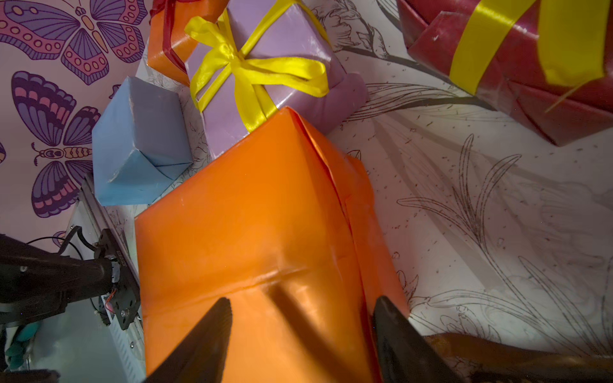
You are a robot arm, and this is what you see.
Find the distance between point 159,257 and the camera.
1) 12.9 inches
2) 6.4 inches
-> 2) 6.4 inches
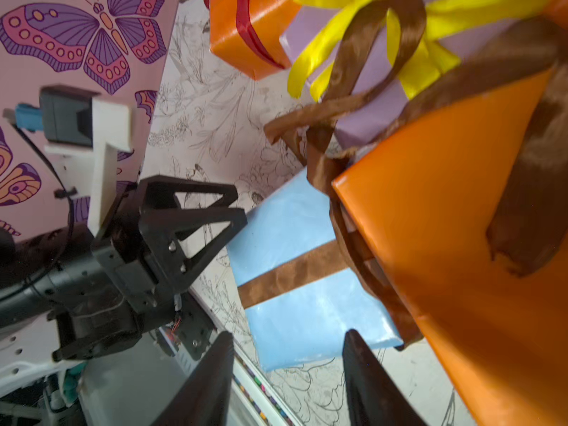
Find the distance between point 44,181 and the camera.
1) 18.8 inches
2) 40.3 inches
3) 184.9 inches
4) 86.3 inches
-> 1) 18.8 inches
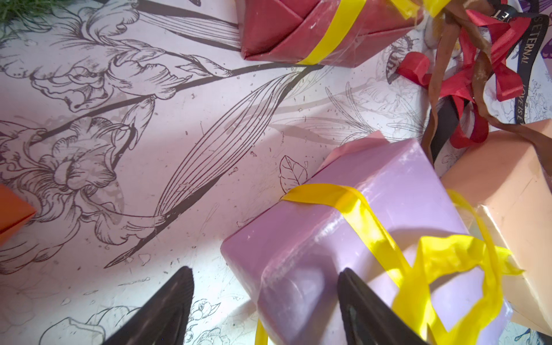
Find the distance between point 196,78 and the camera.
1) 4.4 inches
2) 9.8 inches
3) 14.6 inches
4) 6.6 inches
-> 4) 6.6 inches
